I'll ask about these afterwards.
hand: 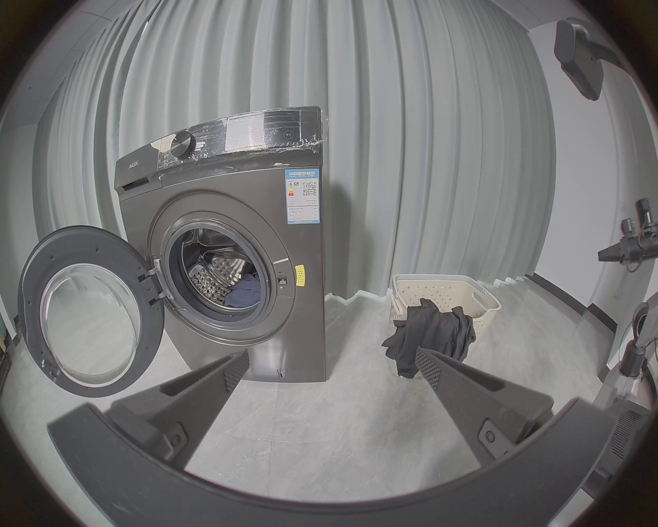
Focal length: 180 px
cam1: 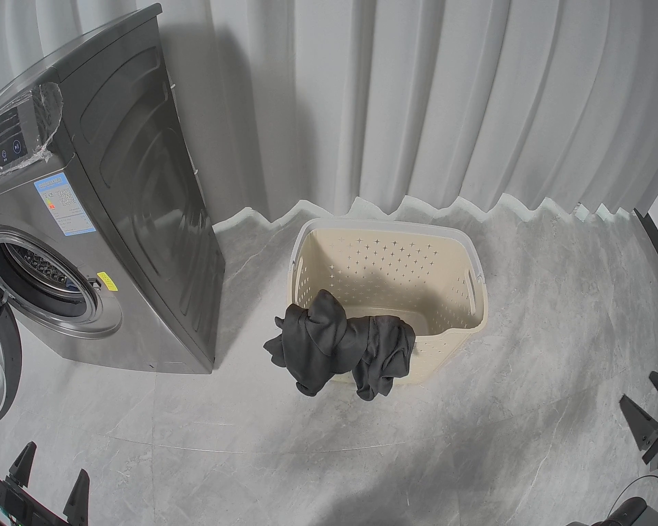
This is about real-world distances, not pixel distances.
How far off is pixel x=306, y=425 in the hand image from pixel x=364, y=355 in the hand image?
38.9 cm.
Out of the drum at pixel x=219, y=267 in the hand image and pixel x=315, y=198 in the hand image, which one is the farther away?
The drum at pixel x=219, y=267 in the hand image.
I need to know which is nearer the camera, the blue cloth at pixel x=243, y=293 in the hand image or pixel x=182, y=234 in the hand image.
Pixel x=182, y=234 in the hand image.
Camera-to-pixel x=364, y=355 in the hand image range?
74.0 cm.
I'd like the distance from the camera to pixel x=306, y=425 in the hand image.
45.8 cm.
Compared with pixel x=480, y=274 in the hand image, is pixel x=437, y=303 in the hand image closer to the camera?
Yes.
